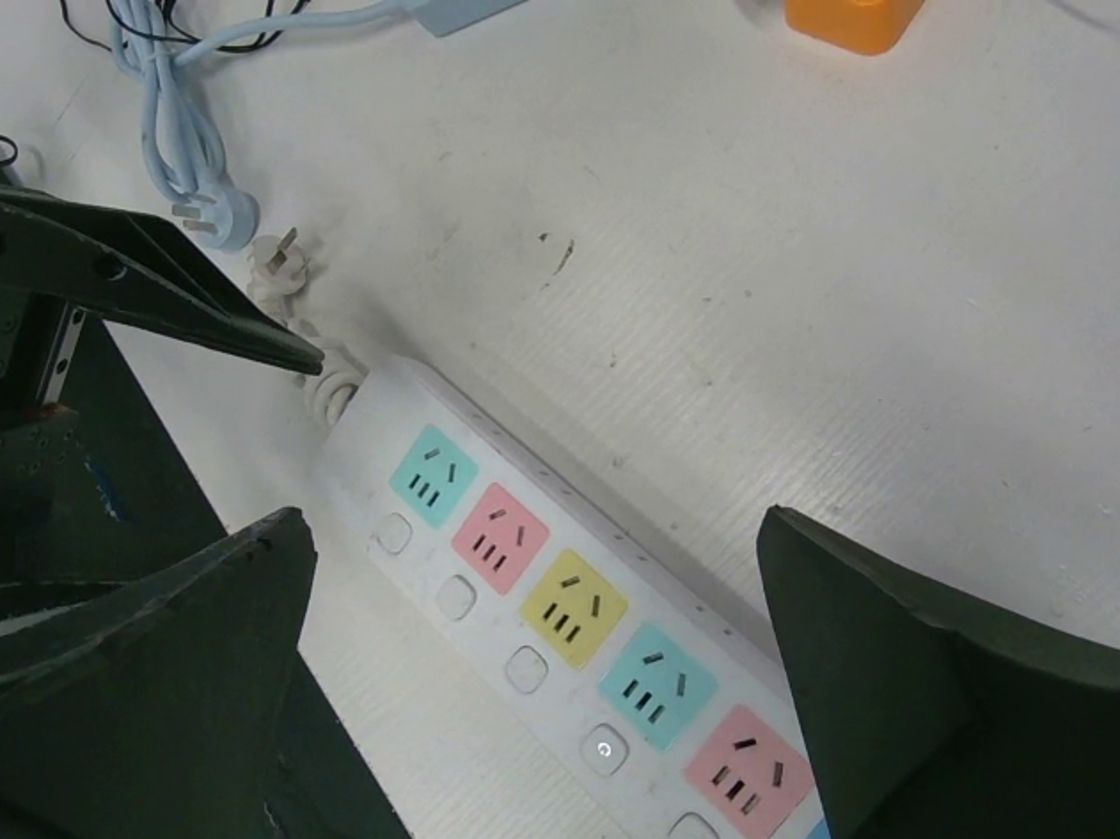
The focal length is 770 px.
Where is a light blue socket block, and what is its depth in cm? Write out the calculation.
Location: (639, 687)
Edges: (622, 656), (693, 720)
Size in the image = sqrt((693 - 622)^2 + (720 - 656)^2) = 96 px
True size ≈ 3.3 cm
Depth = focal length * true size / size in the image = 770 * 3.3 / 96 = 26.5 cm
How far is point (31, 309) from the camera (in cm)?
23.8
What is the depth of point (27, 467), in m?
0.271
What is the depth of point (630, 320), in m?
0.323
